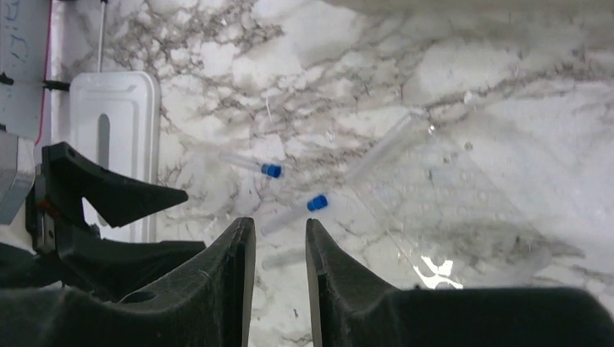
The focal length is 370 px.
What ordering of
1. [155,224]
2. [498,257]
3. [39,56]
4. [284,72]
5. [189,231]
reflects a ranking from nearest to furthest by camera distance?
[498,257], [284,72], [189,231], [155,224], [39,56]

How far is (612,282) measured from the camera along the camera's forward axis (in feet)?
0.78

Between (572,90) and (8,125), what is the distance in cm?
69.7

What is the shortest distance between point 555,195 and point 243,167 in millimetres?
283

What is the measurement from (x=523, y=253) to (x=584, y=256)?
0.03 meters

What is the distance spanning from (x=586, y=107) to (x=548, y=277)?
116 mm

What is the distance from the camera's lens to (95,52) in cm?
57.5

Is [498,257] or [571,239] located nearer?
[571,239]

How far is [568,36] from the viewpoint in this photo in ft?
0.81

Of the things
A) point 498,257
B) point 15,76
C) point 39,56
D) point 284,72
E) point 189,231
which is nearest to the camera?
point 498,257

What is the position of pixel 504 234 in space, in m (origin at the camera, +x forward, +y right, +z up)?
(0.270, 0.143, -0.045)

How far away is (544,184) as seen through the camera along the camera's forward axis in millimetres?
256

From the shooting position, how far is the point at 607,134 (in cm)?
23.7

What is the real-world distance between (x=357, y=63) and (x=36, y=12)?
55.5 cm

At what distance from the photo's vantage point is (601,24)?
23.7 centimetres

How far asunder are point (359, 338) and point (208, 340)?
37 mm

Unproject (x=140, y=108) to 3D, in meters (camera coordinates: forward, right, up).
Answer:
(0.488, -0.226, 0.088)

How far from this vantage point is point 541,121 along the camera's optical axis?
0.26 meters

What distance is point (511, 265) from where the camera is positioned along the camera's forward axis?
268 millimetres

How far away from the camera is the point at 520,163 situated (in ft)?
0.86

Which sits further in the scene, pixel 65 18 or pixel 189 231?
pixel 65 18

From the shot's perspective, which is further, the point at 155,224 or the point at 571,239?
the point at 155,224

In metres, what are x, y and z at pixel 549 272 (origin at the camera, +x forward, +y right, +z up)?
(0.256, 0.166, -0.068)
